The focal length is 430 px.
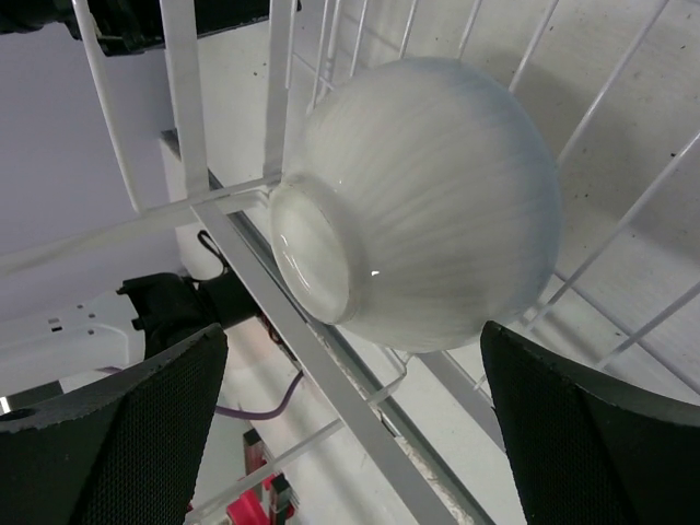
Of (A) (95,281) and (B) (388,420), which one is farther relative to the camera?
(A) (95,281)

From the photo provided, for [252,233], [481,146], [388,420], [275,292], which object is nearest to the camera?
[481,146]

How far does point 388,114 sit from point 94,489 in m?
0.113

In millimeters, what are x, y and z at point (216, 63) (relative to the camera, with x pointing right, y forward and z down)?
(-138, 414, -199)

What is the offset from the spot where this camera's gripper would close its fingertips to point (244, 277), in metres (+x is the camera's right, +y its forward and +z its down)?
(-0.060, 0.082, -0.014)

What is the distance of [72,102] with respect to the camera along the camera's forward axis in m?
0.534

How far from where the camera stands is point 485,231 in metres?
0.125

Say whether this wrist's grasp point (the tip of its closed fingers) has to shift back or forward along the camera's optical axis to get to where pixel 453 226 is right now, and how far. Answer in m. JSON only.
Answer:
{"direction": "back", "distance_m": 0.026}

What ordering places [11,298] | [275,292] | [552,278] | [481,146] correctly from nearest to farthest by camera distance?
[481,146], [552,278], [275,292], [11,298]

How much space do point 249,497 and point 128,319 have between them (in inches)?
29.51

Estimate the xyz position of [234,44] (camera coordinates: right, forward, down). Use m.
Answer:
(-0.107, 0.369, -0.195)

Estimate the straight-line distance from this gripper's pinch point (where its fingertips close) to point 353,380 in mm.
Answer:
269

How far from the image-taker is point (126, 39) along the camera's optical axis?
20.0cm

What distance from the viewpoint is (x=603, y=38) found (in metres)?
0.153

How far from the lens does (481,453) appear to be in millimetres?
303

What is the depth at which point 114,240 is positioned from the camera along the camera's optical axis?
0.245 m

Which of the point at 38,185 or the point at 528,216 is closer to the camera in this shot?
the point at 528,216

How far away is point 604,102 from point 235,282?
41.6 centimetres

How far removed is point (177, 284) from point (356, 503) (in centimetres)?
35.3

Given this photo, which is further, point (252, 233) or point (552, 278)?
point (252, 233)

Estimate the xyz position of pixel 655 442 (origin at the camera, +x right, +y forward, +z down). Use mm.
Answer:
(44, 63, 25)

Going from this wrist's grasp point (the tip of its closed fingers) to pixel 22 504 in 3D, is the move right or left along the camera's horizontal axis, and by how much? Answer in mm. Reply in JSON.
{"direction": "left", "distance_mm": 45}

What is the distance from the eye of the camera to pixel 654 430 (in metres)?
0.063

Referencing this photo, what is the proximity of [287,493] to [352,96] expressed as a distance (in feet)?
2.751

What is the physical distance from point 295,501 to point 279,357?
1.277 feet

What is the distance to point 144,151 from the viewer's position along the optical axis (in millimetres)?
637

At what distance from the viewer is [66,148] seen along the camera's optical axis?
0.567 m
